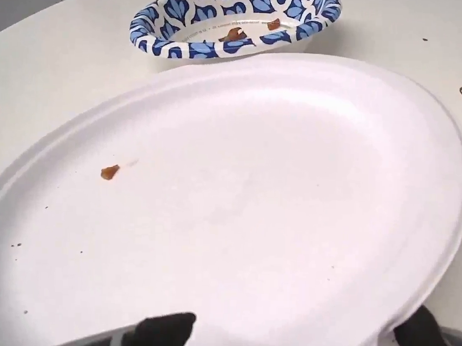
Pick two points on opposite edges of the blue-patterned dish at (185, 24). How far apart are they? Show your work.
True size ≈ 17.4 cm
Edges: (129, 28), (340, 7)
Size in the image = √((340 − 129)² + (28 − 7)²) = 212 px
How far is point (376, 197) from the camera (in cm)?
18.7
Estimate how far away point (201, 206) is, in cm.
21.1
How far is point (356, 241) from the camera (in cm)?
17.5
